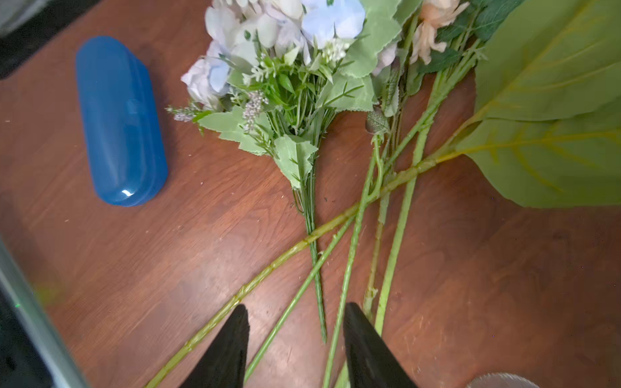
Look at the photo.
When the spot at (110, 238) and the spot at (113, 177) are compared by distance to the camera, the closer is the spot at (113, 177).
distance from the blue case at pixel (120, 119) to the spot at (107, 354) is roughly 22.2 cm
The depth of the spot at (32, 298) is 22.0 cm.
